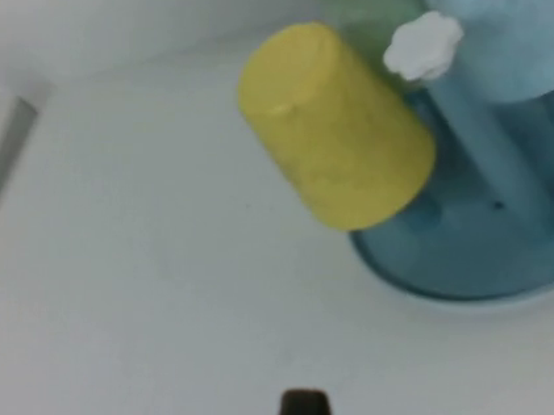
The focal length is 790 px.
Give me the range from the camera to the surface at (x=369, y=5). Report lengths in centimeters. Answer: 36.9 cm
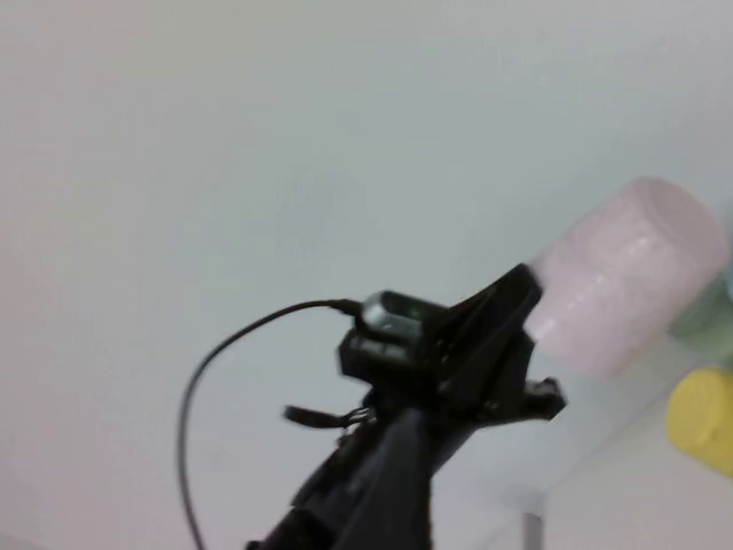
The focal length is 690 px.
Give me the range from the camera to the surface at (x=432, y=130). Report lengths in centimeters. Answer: 56.1 cm
